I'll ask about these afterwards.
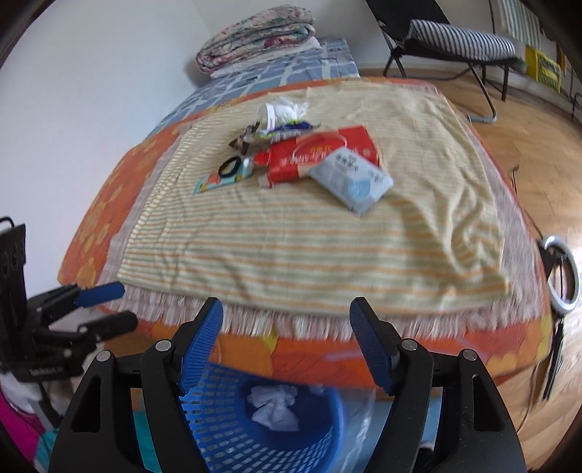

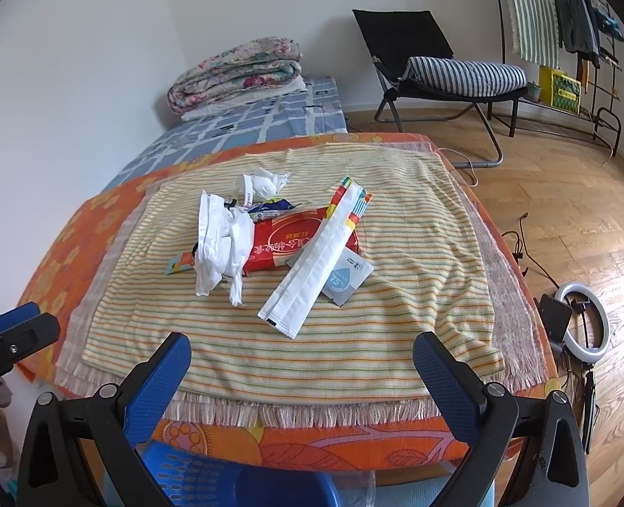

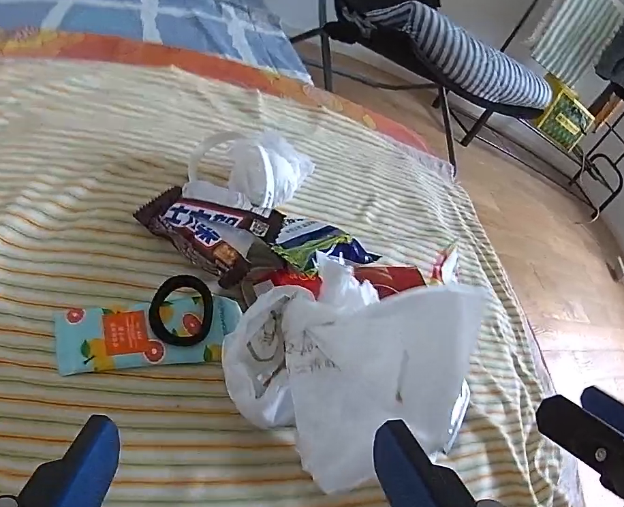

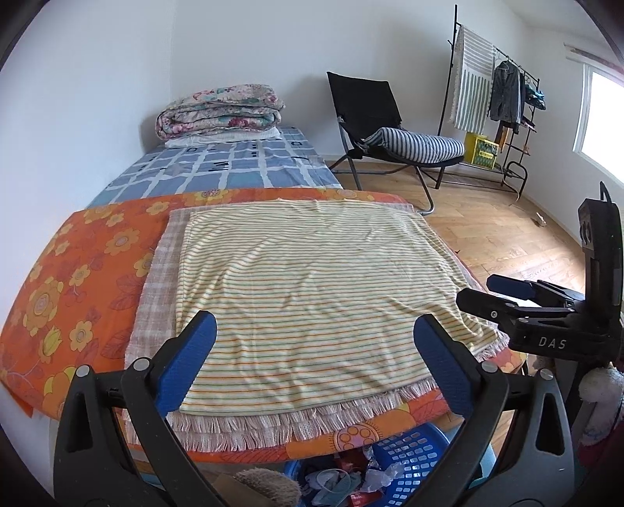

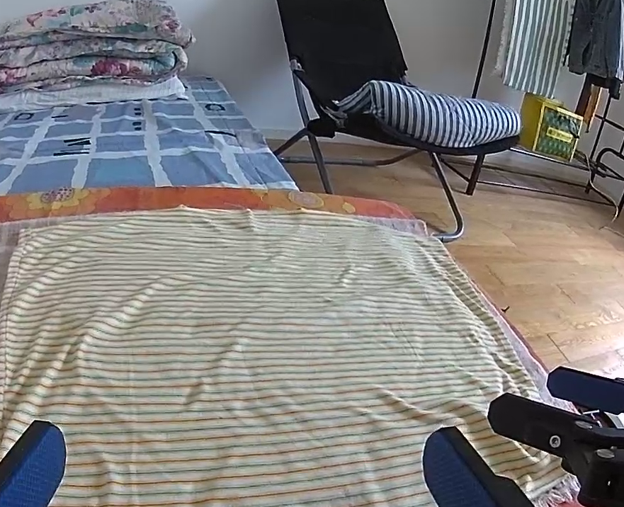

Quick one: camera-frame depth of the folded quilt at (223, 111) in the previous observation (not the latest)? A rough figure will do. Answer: 1107 mm
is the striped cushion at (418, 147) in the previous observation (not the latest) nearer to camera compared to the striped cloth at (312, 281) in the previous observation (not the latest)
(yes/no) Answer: no
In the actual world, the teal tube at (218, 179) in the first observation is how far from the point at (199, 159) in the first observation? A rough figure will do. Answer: 103 mm
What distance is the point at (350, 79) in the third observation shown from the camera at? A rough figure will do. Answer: 1609 mm
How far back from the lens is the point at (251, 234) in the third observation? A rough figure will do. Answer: 227 mm
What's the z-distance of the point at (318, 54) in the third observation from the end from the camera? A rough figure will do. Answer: 1642 mm
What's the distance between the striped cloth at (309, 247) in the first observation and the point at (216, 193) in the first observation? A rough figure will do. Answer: 169 mm
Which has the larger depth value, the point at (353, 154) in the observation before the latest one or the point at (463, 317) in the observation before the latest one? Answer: the point at (353, 154) in the observation before the latest one
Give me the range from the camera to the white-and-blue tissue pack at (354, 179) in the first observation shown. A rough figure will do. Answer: 225 mm
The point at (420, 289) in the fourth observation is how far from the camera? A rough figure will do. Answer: 406 mm
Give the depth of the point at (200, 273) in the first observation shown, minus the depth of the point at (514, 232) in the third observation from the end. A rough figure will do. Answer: -1167 mm
